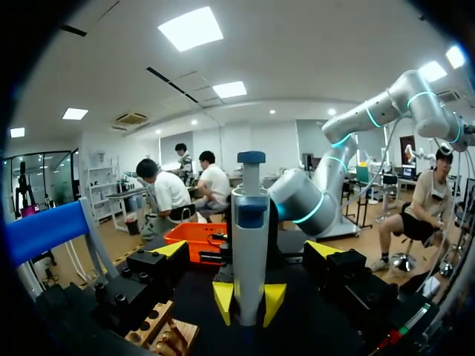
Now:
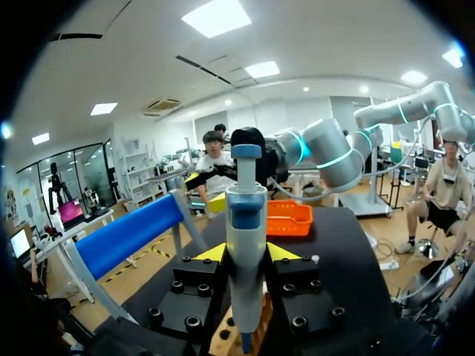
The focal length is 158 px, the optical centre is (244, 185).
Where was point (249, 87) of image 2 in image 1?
[216, 107]
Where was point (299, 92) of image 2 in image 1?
[265, 114]
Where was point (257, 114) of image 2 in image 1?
[222, 136]
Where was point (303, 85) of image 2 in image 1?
[270, 107]
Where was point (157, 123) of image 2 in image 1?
[124, 138]
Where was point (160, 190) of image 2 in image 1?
[121, 209]
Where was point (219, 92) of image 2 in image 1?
[186, 111]
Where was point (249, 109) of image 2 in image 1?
[214, 130]
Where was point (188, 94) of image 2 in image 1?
[156, 110]
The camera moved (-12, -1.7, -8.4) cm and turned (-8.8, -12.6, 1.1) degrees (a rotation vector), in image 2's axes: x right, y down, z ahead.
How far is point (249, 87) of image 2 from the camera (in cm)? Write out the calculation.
In image 1: (216, 107)
Lens distortion: too large to triangulate
Estimated depth ≈ 336.4 cm
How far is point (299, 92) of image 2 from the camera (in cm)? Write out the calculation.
In image 1: (265, 114)
Lens distortion: too large to triangulate
Estimated depth ≈ 391.3 cm
